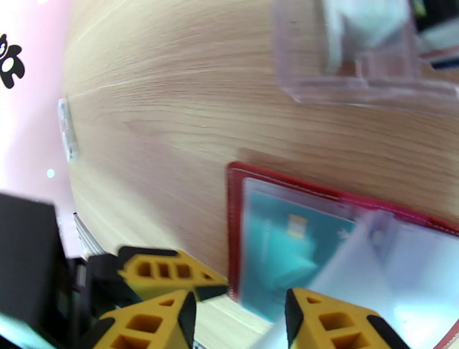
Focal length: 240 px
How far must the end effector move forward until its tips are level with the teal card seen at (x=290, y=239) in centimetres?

3.0 cm

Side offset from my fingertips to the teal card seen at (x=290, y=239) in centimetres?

2.4 cm to the right

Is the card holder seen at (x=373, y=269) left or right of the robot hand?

right

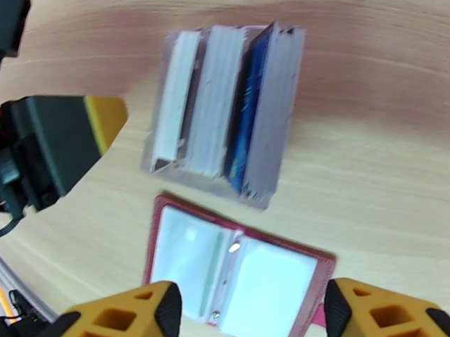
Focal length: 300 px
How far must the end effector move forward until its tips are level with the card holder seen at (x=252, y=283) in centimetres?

8.6 cm

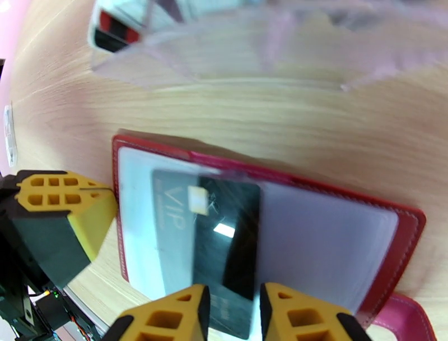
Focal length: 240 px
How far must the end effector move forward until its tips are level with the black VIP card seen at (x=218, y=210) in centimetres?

2.0 cm

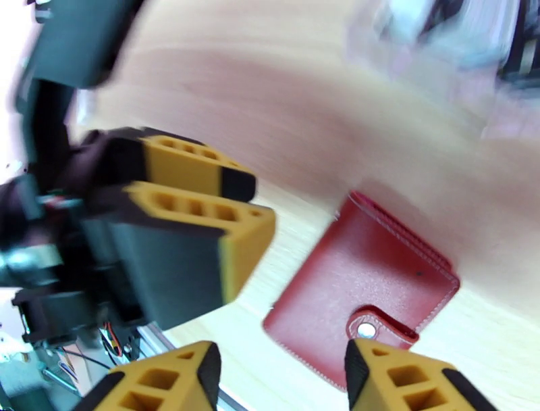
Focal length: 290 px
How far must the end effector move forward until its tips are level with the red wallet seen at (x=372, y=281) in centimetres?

5.2 cm

